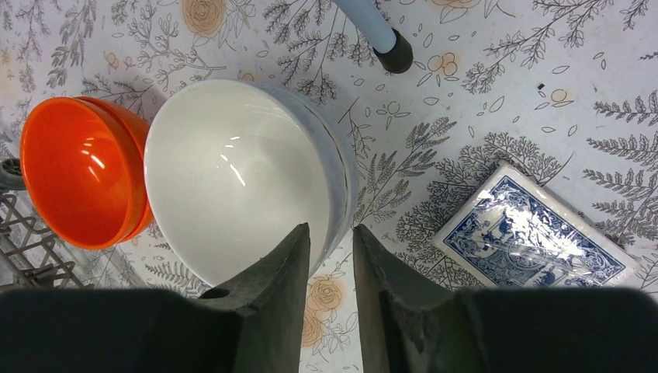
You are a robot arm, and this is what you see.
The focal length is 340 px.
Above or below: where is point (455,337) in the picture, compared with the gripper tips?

Below

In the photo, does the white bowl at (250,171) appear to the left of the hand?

Yes

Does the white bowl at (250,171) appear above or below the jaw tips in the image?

Above

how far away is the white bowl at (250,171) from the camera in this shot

Approx. 226 mm

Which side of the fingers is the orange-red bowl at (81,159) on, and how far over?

Left 204 mm

